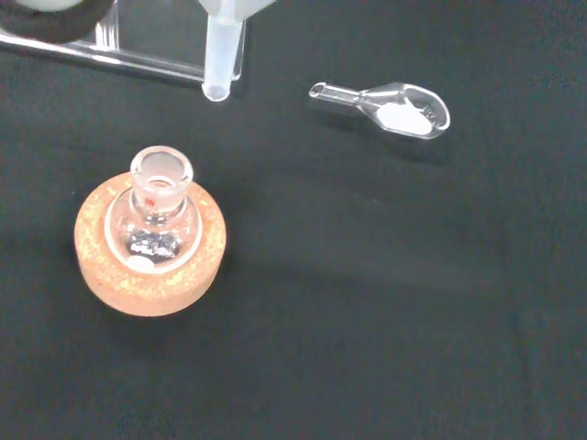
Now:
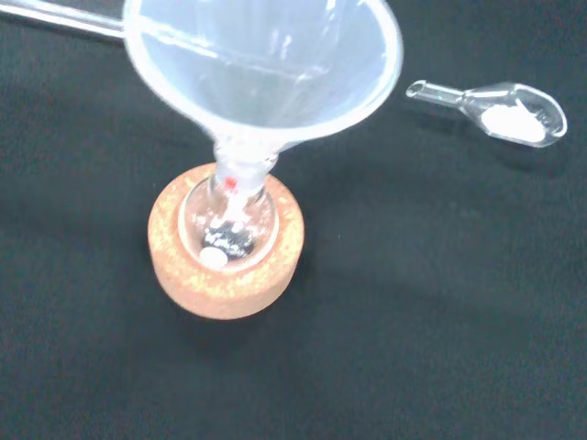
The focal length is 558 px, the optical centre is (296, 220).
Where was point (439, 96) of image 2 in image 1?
[339, 96]
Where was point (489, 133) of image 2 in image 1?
[384, 128]
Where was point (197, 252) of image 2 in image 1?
[126, 257]
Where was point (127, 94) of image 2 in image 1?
[38, 103]
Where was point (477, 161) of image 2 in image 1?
[375, 155]
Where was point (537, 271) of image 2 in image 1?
[430, 250]
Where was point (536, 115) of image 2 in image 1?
[423, 110]
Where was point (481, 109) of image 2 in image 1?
[376, 107]
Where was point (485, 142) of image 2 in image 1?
[382, 136]
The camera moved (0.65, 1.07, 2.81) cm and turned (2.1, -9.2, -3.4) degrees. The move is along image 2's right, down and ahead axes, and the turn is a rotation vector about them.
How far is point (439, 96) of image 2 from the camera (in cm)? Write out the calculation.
Same point in image 1: (339, 96)
Lens distortion: small
Corrected for the turn = (339, 96) rotated by (-2.1, 9.2, 3.4) degrees = (437, 120)
Parallax in y = 120 − 96 = 24 px
Pixels from centre = 120 − 220 = -100 px
Depth = (focal length × move down − pixels from centre × move ahead) / parallax = (558 × 1.07 − (-100) × 2.81) / 24 = (597.06 − (-281)) / 24 = 878.06 / 24 = 36.6 cm
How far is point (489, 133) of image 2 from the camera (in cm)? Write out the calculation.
Same point in image 1: (384, 128)
Lens distortion: small
Corrected for the turn = (384, 128) rotated by (-2.1, 9.2, 3.4) degrees = (483, 154)
Parallax in y = 154 − 133 = 21 px
Pixels from centre = 154 − 220 = -66 px
Depth = (focal length × move down − pixels from centre × move ahead) / parallax = (558 × 1.07 − (-66) × 2.81) / 21 = (597.06 − (-185.46)) / 21 = 782.52 / 21 = 37.3 cm
